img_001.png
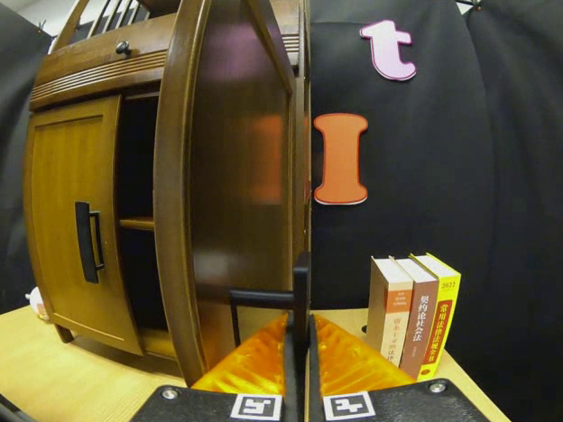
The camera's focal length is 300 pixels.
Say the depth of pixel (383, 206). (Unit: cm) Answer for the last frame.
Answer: Around 88.3 centimeters.
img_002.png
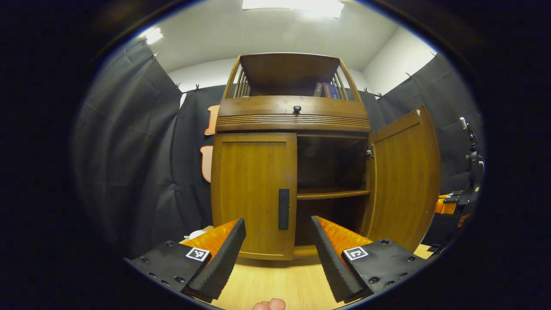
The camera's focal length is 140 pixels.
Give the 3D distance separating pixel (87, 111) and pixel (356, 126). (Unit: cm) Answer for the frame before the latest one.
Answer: Around 76.6 centimeters.
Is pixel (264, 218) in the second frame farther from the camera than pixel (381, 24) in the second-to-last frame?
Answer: No.
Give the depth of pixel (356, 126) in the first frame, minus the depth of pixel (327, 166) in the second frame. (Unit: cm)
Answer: 12.8 centimeters.
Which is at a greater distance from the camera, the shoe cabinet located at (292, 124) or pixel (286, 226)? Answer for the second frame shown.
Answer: The shoe cabinet located at (292, 124).
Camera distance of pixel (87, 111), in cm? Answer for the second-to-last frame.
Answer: Around 39.4 centimeters.
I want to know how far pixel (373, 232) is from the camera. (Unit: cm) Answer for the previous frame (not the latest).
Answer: Around 89.5 centimeters.
